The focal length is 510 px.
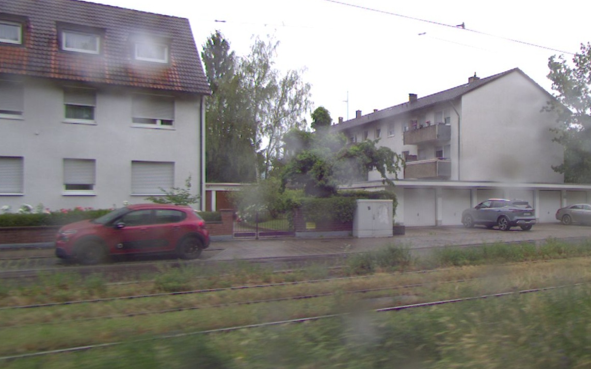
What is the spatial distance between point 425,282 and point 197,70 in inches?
724

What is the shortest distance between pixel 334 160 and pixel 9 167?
496 inches

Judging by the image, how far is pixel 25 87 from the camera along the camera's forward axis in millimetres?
21680

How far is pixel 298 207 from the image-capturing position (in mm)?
20529

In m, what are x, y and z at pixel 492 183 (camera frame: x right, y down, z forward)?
(12.39, -0.07, 30.65)

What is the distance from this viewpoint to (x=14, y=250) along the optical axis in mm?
16973

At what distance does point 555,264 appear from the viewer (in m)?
10.0

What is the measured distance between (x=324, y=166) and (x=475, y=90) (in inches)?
827

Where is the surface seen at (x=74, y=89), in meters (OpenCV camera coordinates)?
(-8.94, -3.74, 22.51)

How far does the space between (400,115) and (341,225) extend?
84.5ft

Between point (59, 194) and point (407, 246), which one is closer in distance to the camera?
point (407, 246)

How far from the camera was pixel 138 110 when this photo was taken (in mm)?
23373

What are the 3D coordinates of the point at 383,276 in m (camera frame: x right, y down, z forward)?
(1.76, 1.76, 9.94)

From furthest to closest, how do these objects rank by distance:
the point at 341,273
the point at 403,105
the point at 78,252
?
the point at 403,105 → the point at 78,252 → the point at 341,273

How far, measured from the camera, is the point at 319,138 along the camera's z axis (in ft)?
75.4

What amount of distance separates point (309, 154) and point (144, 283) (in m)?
13.4

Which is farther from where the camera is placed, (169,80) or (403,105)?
(403,105)

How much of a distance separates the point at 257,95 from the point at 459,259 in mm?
30520

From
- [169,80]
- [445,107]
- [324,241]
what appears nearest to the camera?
[324,241]

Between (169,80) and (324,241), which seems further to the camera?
(169,80)

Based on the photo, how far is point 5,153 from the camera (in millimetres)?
21503

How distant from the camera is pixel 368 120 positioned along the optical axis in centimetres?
5017

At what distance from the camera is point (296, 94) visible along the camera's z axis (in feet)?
141
